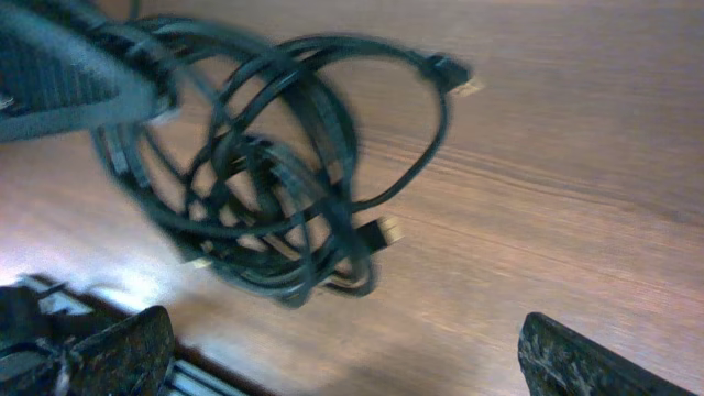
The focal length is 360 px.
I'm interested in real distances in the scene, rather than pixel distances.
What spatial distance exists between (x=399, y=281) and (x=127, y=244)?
0.423 m

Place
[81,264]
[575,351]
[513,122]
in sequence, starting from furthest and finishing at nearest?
[81,264]
[513,122]
[575,351]

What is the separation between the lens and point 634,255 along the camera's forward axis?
0.361 metres

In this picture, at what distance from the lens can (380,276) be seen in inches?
16.69

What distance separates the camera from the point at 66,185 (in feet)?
2.070

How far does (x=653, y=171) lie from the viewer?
0.382m

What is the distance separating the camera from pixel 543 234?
391 mm

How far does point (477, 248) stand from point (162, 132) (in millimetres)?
536

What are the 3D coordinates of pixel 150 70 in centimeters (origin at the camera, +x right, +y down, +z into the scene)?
(-7.8, -5.0, 13.9)

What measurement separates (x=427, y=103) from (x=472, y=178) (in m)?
0.125

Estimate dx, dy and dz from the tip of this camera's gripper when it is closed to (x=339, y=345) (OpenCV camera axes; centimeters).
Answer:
(-1.1, 13.7, 31.7)

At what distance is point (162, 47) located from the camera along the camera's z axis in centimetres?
13.6

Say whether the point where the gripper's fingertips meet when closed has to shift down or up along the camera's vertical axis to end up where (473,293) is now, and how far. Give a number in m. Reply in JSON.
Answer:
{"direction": "down", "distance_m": 0.070}

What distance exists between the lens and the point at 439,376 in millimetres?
373

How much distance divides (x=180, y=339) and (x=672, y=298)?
55.7 centimetres

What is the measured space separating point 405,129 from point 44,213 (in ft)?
2.093

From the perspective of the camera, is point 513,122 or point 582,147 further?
point 513,122

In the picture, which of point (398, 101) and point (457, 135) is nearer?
point (457, 135)

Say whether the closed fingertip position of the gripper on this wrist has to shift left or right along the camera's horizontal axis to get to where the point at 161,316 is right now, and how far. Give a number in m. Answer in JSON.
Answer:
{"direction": "left", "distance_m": 0.047}

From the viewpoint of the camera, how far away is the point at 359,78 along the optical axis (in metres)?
0.532

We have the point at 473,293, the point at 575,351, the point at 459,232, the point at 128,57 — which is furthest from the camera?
the point at 459,232

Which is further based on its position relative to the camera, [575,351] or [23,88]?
[23,88]

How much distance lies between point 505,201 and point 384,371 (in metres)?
0.236

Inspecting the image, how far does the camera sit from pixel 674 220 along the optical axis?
0.362 m

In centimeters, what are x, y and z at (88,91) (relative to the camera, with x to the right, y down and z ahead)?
(-10.1, -4.1, 13.8)

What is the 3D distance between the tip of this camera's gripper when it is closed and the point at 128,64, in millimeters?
126

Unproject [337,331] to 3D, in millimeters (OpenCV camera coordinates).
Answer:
(-14, 158, 418)
